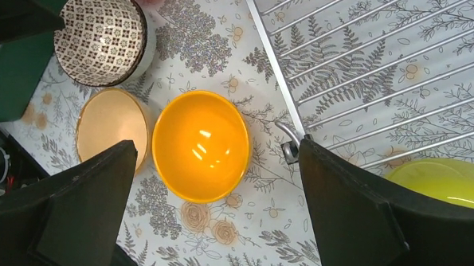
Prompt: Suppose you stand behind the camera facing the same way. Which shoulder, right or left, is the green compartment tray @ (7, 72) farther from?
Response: right

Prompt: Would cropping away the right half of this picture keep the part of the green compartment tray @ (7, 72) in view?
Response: yes

